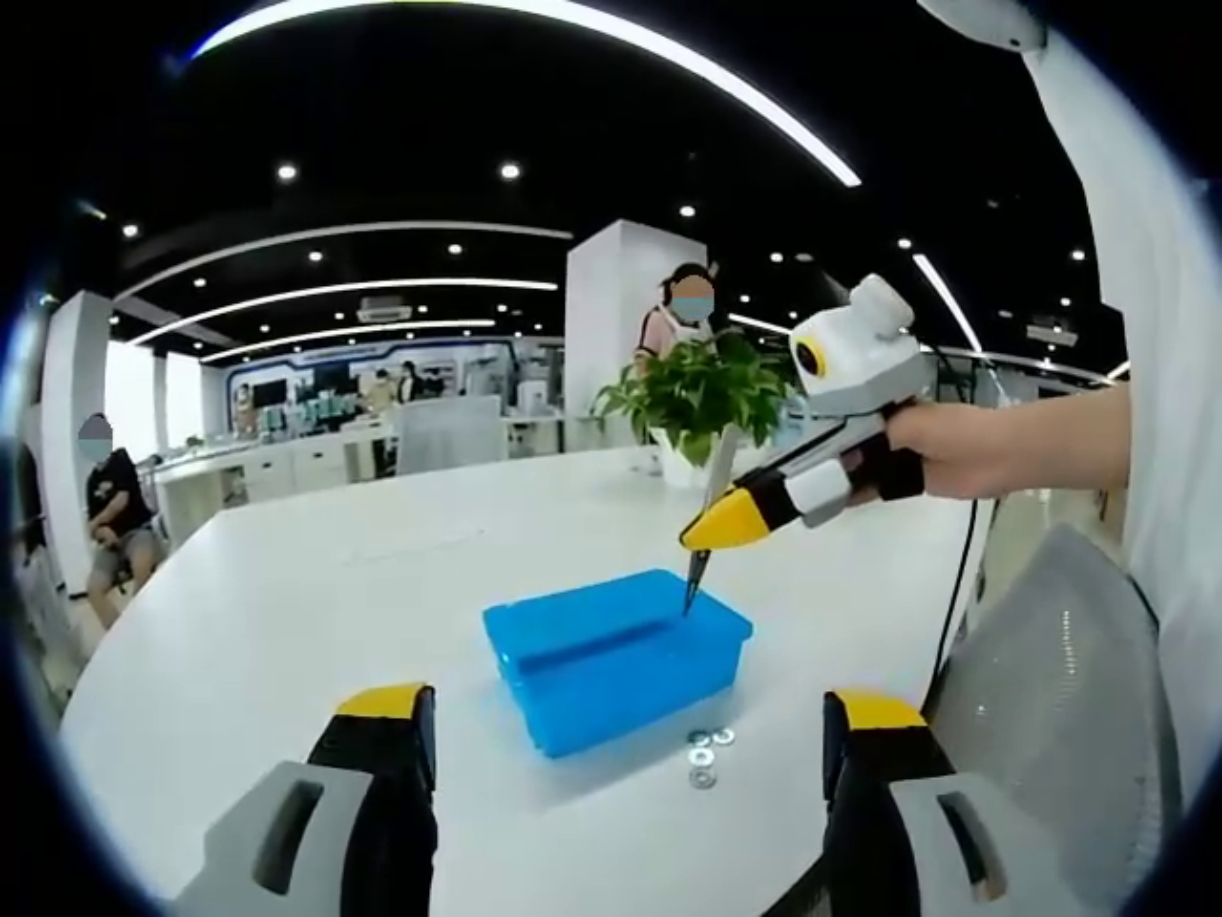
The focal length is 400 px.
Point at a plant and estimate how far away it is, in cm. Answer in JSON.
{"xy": [715, 383], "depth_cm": 73.1}
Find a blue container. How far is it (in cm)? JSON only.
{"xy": [600, 660], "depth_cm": 31.3}
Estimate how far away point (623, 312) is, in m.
2.997
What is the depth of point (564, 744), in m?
0.210
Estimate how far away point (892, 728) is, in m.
0.070
